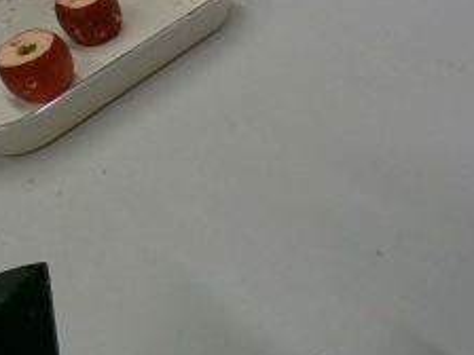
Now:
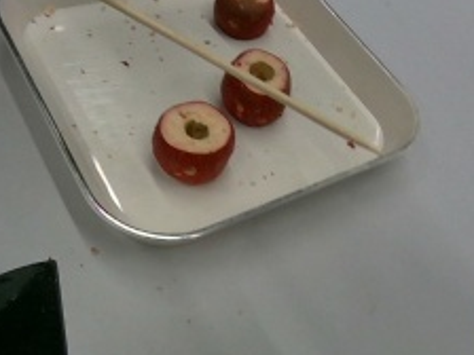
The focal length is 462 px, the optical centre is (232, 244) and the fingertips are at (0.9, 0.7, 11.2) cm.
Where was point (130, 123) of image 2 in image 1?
out of view
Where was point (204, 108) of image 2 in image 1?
[31, 33]
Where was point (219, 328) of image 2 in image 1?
[86, 189]
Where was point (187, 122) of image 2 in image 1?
[18, 48]
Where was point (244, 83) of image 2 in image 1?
[66, 5]
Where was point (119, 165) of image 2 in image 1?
out of view
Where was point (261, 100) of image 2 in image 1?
[85, 12]
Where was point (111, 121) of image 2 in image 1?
out of view
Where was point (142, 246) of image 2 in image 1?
[14, 157]
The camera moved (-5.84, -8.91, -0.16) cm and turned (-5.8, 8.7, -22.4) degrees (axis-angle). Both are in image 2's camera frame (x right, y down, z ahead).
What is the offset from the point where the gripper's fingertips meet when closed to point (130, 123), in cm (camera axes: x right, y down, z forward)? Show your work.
Same point in image 1: out of view, so can't triangulate
Depth by eye ≈ 19.0 cm
Right of the camera = (x - centre x) × depth / focal length = (130 - 232) × 19.0 / 462 = -4.2 cm
Down from the camera = (y - centre y) × depth / focal length = (123 - 244) × 19.0 / 462 = -5.0 cm
From the fingertips = (right, down, depth) - fingertips = (-4.2, -5.0, 19.0) - (0.9, 0.7, 11.2) = (-5.1, -5.7, 7.8) cm
Would closing now pinch that exact spot? no
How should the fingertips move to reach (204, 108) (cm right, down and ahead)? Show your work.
Same point in image 1: (31, 33)
Lens distortion: small
Corrected for the turn = (31, 33) rotated by (5.8, -8.7, 22.4) degrees = (49, -128)
Disparity in y = -128 - 108 = -236 px
Pixels from centre = -128 - 244 = -372 px
Depth = (focal length × move down - pixels from centre × move ahead) / disparity = (462 × (-8.91) - (-372) × (-0.16)) / (-236) = (-4116.42 - 59.52) / (-236) = -4175.94 / (-236) = 17.7 cm
Right of the camera = (x - centre x) × depth / focal length = (204 - 232) × 17.7 / 462 = -1.1 cm
Down from the camera = (y - centre y) × depth / focal length = (108 - 244) × 17.7 / 462 = -5.2 cm
From the fingertips = (right, down, depth) - fingertips = (-1.1, -5.2, 17.7) - (0.9, 0.7, 11.2) = (-2.0, -5.9, 6.5) cm
Would closing now pinch that exact spot? no
